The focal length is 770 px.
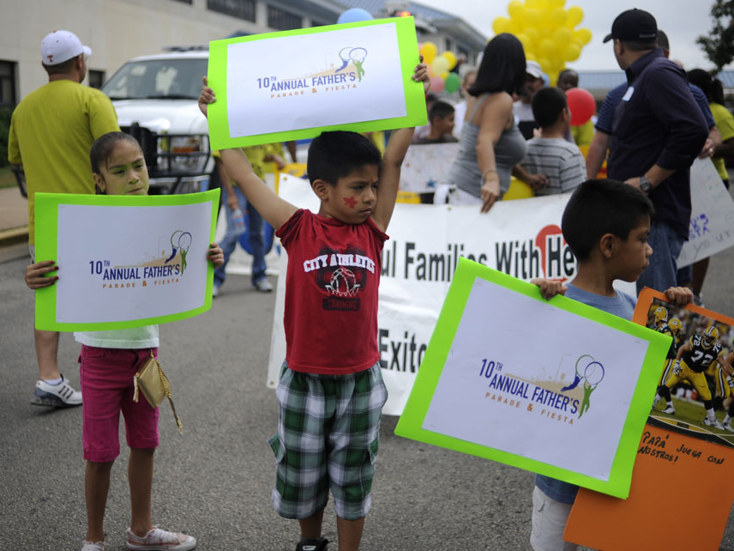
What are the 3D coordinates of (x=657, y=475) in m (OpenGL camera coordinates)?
(0.81, -0.55, -2.12)

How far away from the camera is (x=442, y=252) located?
4176 millimetres

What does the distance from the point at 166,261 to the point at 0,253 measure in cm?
707

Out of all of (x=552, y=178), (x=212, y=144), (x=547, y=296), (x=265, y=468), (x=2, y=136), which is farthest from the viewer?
(x=2, y=136)

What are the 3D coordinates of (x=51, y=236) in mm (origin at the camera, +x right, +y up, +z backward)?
(-1017, 126, -2481)

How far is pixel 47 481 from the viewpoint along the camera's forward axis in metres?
3.44

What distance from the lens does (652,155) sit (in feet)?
12.8

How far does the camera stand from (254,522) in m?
3.11

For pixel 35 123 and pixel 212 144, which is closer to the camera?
pixel 212 144

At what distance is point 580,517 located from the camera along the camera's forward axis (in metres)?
2.12

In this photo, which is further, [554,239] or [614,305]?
[554,239]

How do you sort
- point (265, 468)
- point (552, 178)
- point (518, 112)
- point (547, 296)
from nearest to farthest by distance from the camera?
point (547, 296)
point (265, 468)
point (552, 178)
point (518, 112)

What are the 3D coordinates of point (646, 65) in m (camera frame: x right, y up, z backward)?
(1.43, 1.07, -3.90)

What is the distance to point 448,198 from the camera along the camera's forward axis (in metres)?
4.64

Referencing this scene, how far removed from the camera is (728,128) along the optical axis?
6.58 m

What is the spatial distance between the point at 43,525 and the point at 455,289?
205 centimetres

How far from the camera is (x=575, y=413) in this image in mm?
2071

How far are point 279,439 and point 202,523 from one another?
0.82 meters

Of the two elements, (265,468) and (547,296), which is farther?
(265,468)

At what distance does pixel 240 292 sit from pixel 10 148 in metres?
3.24

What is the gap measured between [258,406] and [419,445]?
104 centimetres

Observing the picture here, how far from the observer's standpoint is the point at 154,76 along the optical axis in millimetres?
10405

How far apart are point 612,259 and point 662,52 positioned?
2.15 meters
